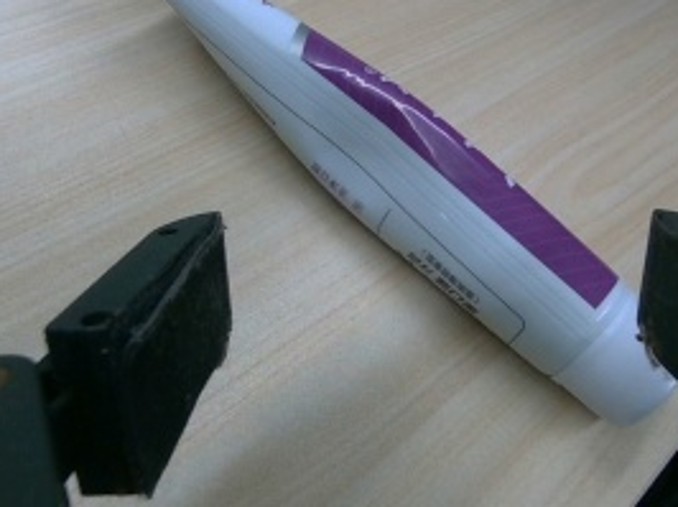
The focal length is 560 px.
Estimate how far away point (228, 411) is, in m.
0.126
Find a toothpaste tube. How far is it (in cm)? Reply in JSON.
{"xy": [416, 182], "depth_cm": 13.8}
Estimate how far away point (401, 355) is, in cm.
14.0
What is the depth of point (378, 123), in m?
0.140
